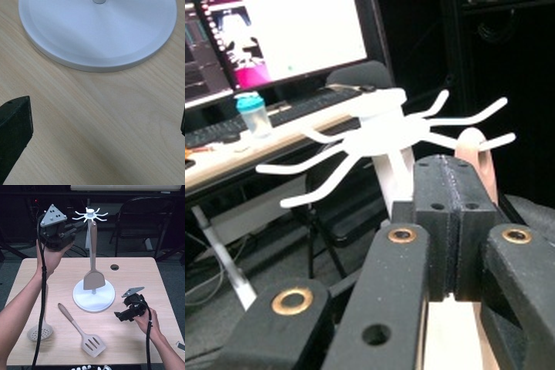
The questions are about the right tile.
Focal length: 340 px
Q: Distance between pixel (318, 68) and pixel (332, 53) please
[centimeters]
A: About 10.3 centimeters.
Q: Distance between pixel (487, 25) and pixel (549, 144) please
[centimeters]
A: About 54.3 centimeters.
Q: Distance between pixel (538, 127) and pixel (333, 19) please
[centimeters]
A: About 106.0 centimeters.
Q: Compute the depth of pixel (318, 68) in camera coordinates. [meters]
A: I'd say 1.650 meters.
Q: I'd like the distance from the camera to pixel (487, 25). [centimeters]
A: 127.6 centimeters, roughly.
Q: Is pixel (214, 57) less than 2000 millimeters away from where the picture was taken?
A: Yes
